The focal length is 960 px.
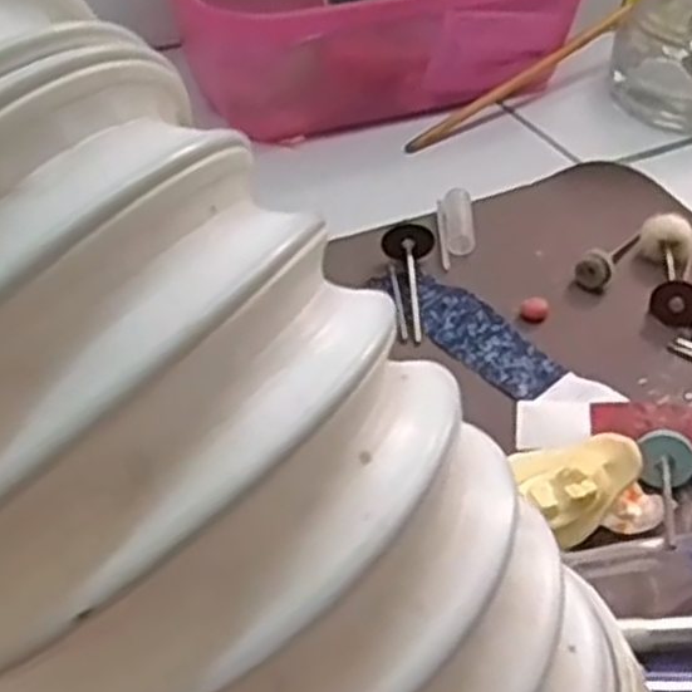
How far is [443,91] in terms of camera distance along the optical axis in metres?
0.435

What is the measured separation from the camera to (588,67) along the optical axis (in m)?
0.461

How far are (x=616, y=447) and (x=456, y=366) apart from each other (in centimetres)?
6.6

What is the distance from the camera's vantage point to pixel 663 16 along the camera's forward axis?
16.44 inches

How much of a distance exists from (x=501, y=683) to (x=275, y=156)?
0.341m

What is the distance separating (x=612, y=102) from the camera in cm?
44.8

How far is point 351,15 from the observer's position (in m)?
0.385

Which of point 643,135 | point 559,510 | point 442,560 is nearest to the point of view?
point 442,560

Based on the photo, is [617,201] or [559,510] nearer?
[559,510]

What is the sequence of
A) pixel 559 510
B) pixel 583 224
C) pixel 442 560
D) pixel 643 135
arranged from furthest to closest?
pixel 643 135
pixel 583 224
pixel 559 510
pixel 442 560

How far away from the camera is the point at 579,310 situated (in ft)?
1.091

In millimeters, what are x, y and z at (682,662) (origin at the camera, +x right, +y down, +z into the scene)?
(80, 75, 230)

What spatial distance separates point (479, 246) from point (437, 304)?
0.043 metres

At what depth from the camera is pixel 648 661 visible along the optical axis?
0.232 metres

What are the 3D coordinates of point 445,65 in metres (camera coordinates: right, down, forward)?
(0.044, -0.124, 0.423)

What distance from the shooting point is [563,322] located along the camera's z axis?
1.073ft

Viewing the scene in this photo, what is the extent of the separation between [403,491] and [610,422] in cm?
21.2

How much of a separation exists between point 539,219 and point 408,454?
11.66 inches

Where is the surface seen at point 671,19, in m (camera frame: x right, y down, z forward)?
(0.143, -0.143, 0.416)

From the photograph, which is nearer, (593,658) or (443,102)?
(593,658)

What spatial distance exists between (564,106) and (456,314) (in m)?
0.177

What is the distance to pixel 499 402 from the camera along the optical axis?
0.298 metres

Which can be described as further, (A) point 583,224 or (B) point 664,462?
(A) point 583,224
